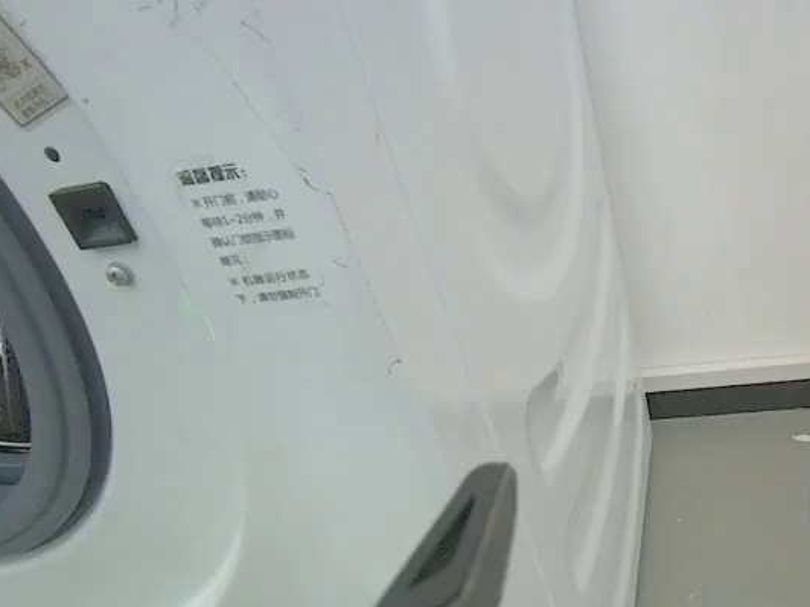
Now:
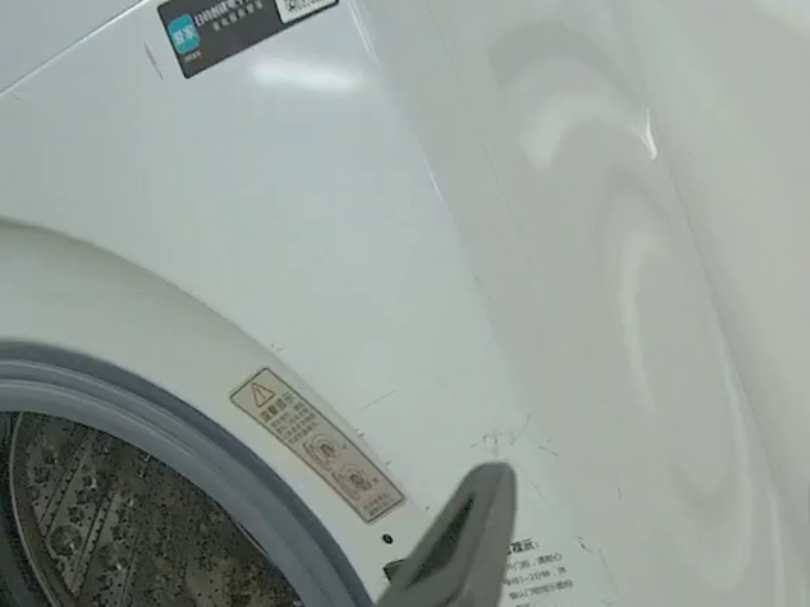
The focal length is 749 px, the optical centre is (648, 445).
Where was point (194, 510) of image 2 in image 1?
out of view
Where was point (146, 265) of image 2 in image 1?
out of view
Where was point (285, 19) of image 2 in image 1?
out of view
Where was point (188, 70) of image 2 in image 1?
out of view
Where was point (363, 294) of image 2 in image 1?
out of view
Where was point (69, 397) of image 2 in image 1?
out of view
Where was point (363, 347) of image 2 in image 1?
out of view
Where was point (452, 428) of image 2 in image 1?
out of view
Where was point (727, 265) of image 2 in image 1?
out of view
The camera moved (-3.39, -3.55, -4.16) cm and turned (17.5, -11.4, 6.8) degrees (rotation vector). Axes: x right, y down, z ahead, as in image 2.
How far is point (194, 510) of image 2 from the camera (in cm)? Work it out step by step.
Match in image 1: out of view, so can't triangulate
Depth by eye ≈ 66.0 cm
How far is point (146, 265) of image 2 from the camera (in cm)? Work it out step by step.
Match in image 1: out of view, so can't triangulate
Depth by eye ≈ 28.5 cm
